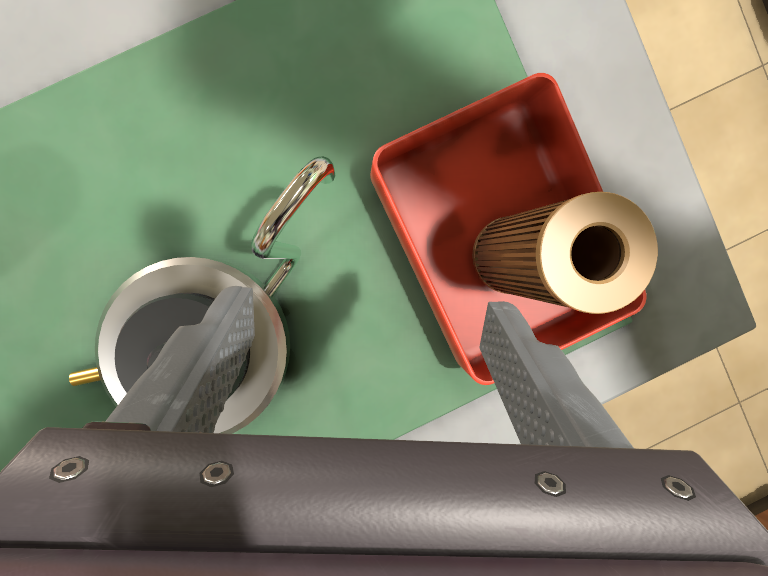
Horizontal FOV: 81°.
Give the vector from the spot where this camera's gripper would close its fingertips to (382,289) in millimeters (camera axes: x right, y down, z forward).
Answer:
(4, -10, 175)

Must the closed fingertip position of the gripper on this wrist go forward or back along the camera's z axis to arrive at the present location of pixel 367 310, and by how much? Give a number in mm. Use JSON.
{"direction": "forward", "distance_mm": 175}

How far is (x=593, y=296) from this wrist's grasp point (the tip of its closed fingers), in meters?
0.117

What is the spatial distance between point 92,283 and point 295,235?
150 mm

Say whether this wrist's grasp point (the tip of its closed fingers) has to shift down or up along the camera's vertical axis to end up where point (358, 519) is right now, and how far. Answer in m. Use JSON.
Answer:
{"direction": "down", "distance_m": 0.020}

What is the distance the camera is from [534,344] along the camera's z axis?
5.26 inches

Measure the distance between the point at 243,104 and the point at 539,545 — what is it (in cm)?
33.5

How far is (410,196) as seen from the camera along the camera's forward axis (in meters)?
0.331

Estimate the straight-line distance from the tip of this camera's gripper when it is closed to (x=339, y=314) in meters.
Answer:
0.177

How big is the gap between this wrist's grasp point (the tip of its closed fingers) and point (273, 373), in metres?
0.172

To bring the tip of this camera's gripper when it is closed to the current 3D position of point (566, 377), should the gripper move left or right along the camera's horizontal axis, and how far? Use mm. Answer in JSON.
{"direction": "right", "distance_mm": 53}

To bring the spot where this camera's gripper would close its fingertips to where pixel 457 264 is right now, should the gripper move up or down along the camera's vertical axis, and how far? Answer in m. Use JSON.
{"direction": "up", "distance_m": 0.029}

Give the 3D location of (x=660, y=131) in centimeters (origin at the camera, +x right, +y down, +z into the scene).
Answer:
(21.6, -12.2, 35.2)

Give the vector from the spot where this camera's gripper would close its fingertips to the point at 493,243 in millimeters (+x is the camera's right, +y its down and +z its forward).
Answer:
(75, -40, 126)

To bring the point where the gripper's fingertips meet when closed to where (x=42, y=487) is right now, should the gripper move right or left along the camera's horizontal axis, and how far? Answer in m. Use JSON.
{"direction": "left", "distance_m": 0.042}

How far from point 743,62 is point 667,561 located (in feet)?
5.103

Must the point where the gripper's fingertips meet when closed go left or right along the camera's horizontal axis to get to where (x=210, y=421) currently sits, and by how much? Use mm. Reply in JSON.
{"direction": "left", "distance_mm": 40}

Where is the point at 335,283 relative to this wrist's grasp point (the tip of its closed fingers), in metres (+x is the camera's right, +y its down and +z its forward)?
(-0.031, -0.014, 0.173)

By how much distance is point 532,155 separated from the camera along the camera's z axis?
33.5cm

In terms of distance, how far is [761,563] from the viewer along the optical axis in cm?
6.3
